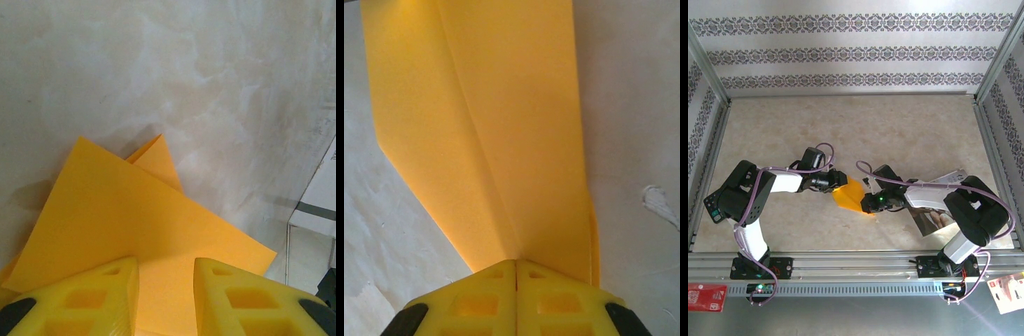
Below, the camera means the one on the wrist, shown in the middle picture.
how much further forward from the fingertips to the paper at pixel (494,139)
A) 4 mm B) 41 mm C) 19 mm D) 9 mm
C
